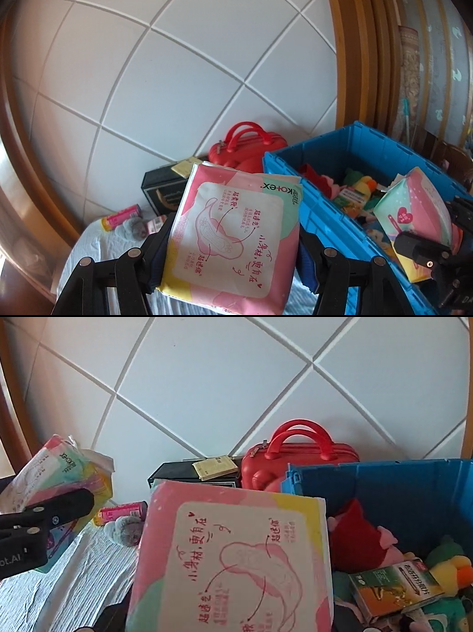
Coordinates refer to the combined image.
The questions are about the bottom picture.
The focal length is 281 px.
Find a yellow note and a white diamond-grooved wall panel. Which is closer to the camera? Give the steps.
Yellow note: at (215, 466), depth ≈ 76.0 cm
White diamond-grooved wall panel: at (227, 337), depth ≈ 62.8 cm
Depths: 62.8 < 76.0
Closer: white diamond-grooved wall panel
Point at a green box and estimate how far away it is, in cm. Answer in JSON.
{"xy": [395, 586], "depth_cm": 34.3}
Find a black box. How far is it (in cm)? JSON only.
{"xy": [181, 473], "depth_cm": 78.8}
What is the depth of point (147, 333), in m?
0.661
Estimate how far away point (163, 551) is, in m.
0.093
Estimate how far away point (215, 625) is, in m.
0.080
